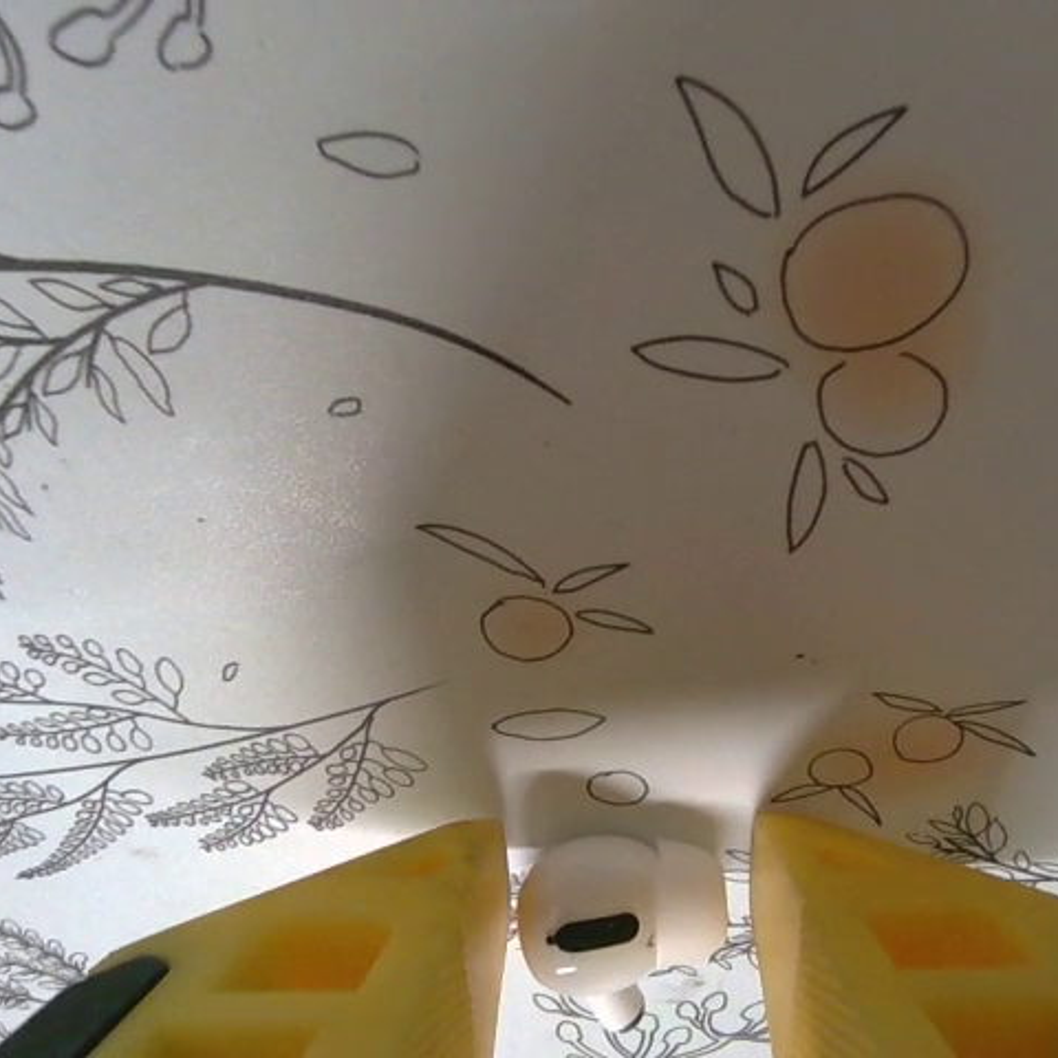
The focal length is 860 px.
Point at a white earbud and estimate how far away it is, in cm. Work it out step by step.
Pixel: (616, 909)
Edges: (540, 984), (690, 847)
Apparent size = √((690 − 540)² + (984 − 847)²) = 203 px
True size ≈ 2.1 cm
Depth = focal length × true size ÷ apparent size = 860 × 2.1 ÷ 203 = 8.9 cm
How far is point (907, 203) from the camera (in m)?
0.06
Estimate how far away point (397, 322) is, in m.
0.07
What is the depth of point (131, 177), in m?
0.06
